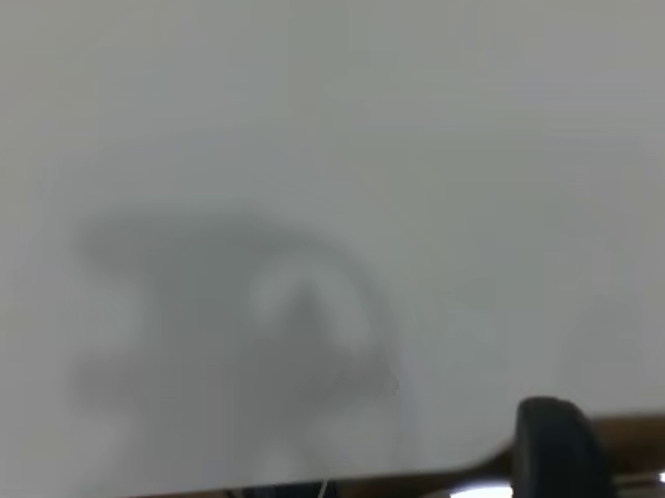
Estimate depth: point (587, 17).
0.526 m
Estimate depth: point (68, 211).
0.508 m
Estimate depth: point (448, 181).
0.522 m
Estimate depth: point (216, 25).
0.512 m
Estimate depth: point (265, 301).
0.516 m
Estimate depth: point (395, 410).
0.522 m
